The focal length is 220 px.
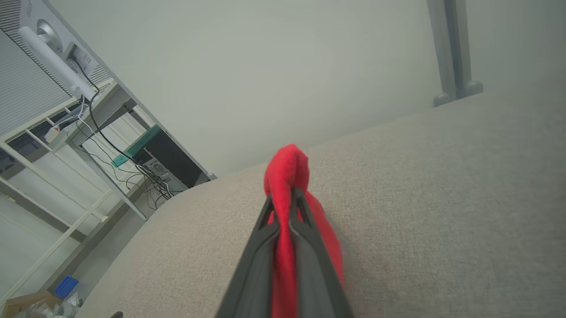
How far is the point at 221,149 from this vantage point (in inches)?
34.03

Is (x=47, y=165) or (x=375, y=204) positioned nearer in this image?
(x=375, y=204)

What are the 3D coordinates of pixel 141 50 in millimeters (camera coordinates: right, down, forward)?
(-432, -329, 651)

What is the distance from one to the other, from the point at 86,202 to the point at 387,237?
78.60 inches

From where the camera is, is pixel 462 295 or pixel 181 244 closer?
pixel 462 295

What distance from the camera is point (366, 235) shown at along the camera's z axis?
23.7 cm

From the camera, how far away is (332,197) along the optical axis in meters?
0.30

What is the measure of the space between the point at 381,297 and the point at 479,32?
1.921 ft

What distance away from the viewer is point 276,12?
521 millimetres

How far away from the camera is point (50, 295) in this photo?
1.03 metres

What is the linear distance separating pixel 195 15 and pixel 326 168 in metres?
0.54

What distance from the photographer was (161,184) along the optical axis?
1328mm

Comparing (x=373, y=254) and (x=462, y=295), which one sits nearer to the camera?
(x=462, y=295)

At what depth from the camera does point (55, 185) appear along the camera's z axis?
1391mm

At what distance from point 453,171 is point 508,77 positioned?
17.98 inches

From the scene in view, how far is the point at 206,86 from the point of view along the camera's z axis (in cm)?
69.2

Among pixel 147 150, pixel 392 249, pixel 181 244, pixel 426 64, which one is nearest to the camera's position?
pixel 392 249

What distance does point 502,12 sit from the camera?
1.365 ft

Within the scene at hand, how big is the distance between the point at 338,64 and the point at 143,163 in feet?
3.86

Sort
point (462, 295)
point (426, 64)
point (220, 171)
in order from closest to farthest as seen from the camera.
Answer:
1. point (462, 295)
2. point (426, 64)
3. point (220, 171)

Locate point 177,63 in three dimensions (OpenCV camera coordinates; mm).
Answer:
(-321, -290, 662)

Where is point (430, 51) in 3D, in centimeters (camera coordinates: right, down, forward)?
(34.8, -24.9, 49.7)

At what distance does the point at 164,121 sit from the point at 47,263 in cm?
140.9
